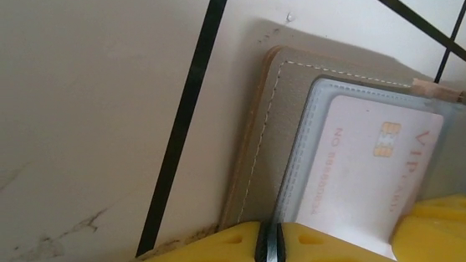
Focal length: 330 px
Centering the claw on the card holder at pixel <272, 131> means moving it 0 centimeters to the right and 3 centimeters up.
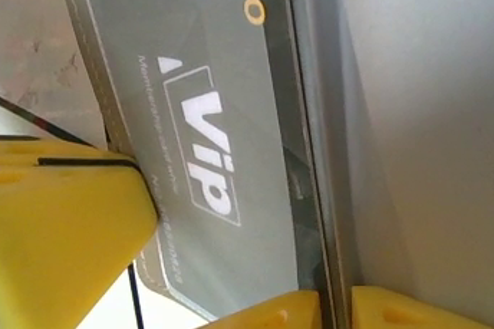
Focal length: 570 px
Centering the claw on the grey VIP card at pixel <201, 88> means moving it 2 centimeters to the left and 3 centimeters up.
